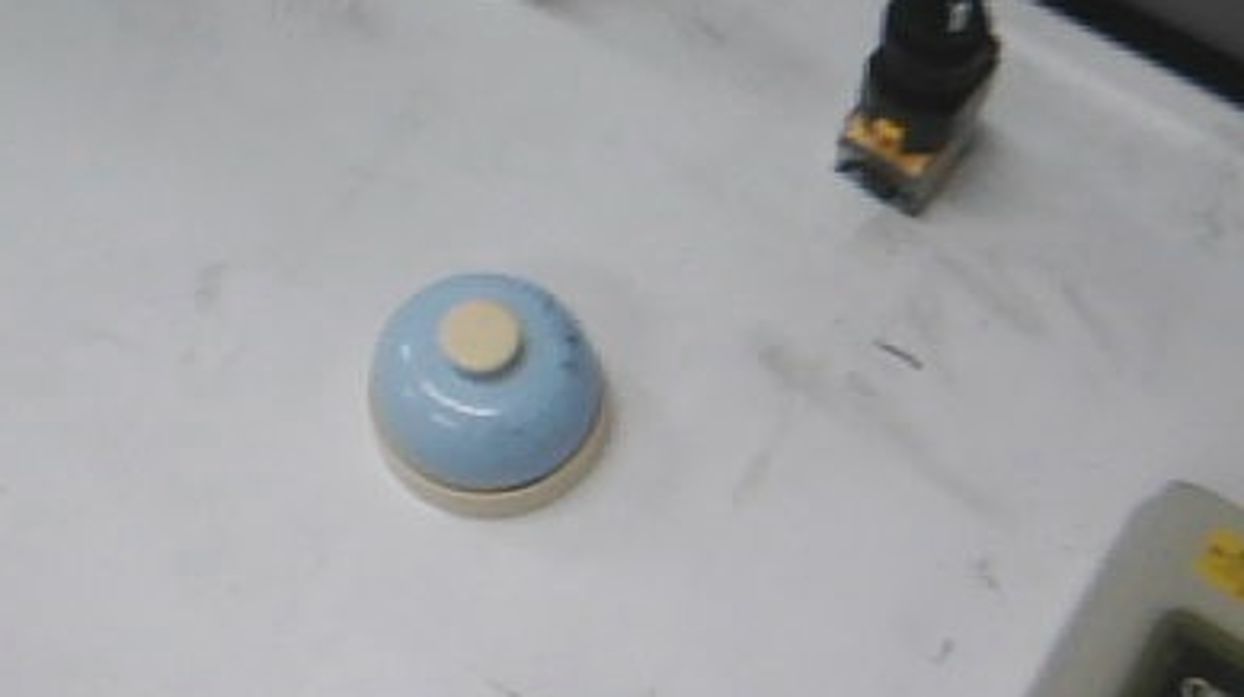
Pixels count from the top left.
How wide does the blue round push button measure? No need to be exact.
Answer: Measured across, the blue round push button comes to 6 cm.
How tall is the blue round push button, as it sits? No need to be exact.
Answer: The blue round push button stands 4 cm high.
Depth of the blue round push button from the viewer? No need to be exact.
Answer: From the lens, the blue round push button is about 39 cm away.
